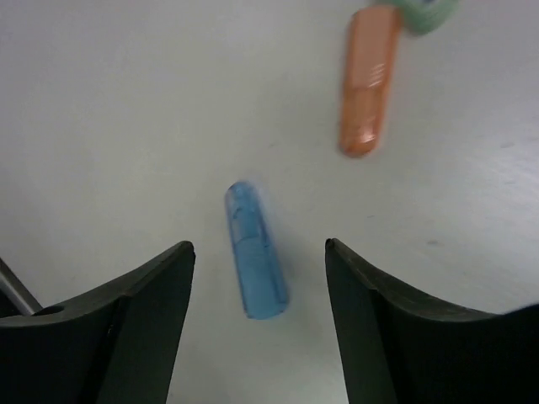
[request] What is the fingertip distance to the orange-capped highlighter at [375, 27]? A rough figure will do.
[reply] I estimate 14cm.
